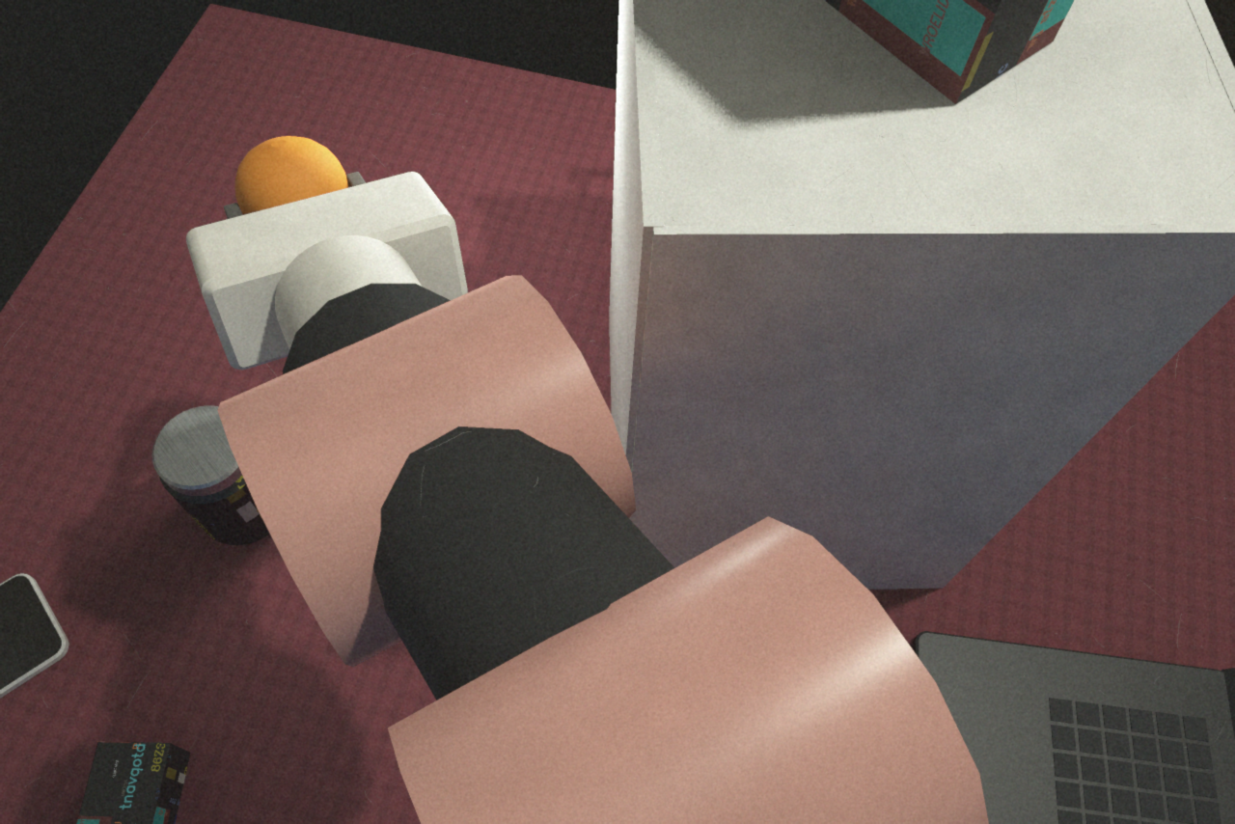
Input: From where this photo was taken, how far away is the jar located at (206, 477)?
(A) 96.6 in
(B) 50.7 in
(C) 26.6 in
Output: (C) 26.6 in
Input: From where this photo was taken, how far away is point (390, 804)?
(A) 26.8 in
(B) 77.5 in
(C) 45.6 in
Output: (A) 26.8 in
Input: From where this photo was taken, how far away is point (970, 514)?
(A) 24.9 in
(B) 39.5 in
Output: (A) 24.9 in
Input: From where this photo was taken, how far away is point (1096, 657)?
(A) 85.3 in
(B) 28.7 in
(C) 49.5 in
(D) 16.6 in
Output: (B) 28.7 in
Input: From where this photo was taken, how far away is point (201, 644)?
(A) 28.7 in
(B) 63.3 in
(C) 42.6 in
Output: (A) 28.7 in
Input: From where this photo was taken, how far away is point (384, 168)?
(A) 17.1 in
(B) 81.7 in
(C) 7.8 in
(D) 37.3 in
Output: (D) 37.3 in
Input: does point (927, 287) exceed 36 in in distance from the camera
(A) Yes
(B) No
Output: (B) No
